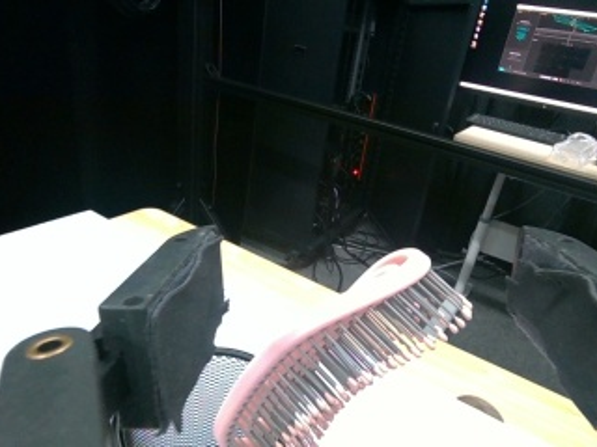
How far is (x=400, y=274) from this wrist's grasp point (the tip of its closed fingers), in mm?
22

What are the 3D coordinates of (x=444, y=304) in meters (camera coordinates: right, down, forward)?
(0.047, 0.026, 0.127)

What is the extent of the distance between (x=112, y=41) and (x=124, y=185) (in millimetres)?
456

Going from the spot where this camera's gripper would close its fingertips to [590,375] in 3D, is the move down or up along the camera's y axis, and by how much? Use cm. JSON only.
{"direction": "down", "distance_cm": 2.2}

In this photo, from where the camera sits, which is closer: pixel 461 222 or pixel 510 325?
pixel 510 325

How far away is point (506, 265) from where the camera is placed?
75.43 inches

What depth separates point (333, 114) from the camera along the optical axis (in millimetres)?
1117

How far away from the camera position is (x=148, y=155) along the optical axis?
1461 mm

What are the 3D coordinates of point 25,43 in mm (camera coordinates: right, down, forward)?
(-677, -449, 1063)

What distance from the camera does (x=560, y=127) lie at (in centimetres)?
138.5

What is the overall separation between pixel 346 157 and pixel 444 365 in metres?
1.661

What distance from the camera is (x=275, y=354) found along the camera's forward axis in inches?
4.71

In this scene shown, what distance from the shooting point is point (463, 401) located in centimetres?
38.2

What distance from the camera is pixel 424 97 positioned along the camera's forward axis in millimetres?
1560

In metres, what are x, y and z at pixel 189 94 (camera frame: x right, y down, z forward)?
(-0.356, -0.428, 1.369)

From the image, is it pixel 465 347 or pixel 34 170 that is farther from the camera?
pixel 465 347

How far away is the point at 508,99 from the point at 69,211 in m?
1.500

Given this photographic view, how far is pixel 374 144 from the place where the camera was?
199.4 cm

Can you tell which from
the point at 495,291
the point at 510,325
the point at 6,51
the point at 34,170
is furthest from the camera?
the point at 495,291

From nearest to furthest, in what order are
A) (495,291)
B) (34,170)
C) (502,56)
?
(34,170), (502,56), (495,291)

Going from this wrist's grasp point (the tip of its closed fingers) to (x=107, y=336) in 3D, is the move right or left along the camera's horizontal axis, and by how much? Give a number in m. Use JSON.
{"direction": "left", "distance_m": 0.048}

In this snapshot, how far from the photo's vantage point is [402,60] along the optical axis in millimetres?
1753

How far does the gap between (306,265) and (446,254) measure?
0.761 m

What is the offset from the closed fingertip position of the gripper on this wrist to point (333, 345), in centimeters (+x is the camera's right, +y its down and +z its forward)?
(-0.8, 3.0, 0.9)

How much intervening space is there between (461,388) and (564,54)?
1.288 m

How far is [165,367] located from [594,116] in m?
1.562

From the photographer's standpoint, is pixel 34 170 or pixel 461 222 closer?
pixel 34 170
